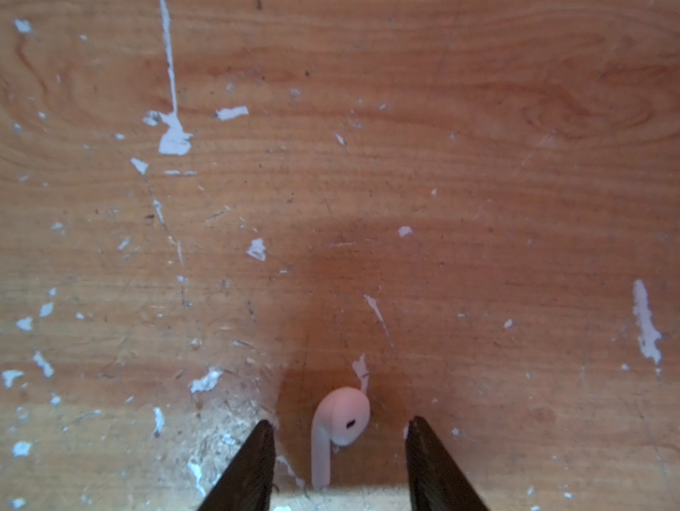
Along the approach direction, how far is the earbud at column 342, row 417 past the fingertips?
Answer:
Around 0.005 m to go.
